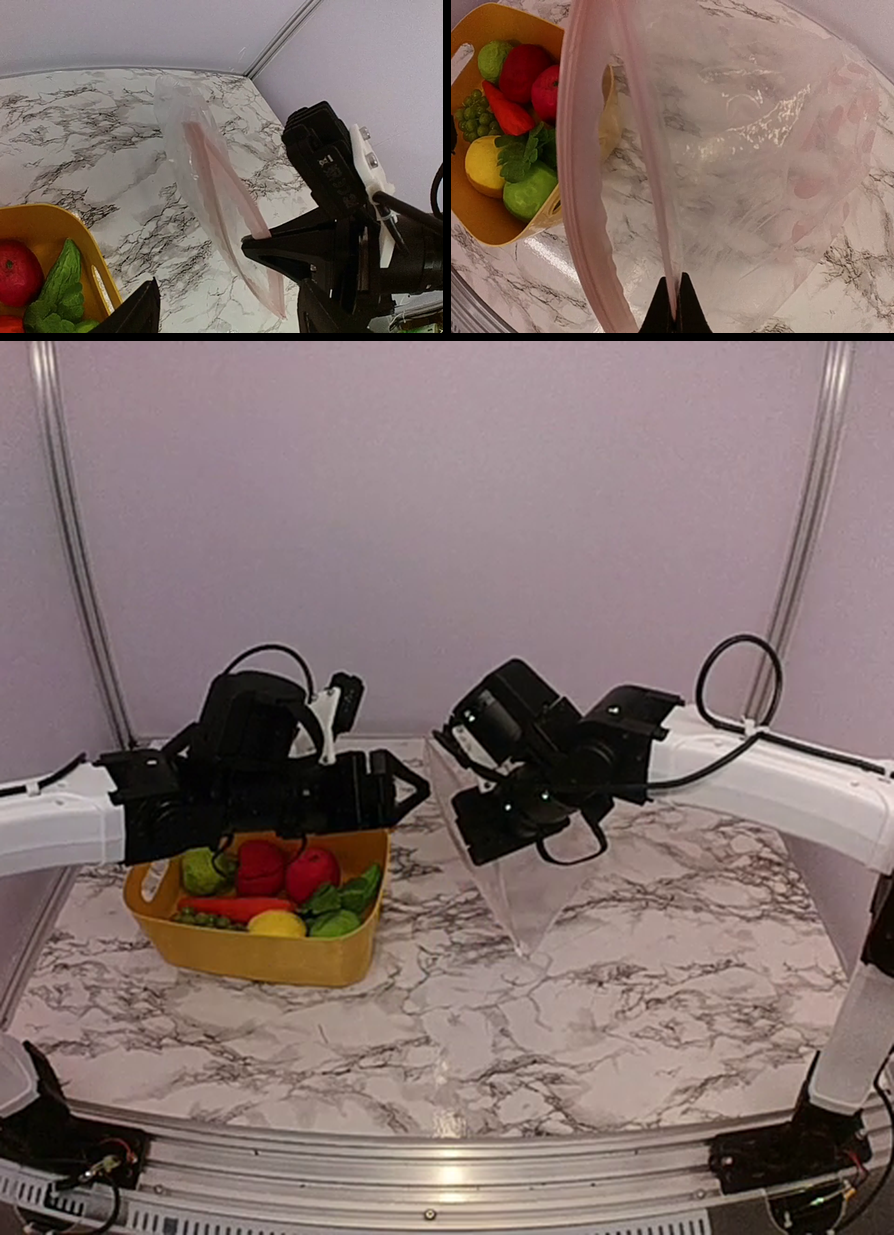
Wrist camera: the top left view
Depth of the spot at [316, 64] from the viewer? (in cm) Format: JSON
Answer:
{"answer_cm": 64}
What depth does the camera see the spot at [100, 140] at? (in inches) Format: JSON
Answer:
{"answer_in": 14}
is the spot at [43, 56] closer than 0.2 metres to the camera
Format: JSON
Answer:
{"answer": false}
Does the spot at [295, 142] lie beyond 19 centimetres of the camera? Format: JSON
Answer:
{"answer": false}
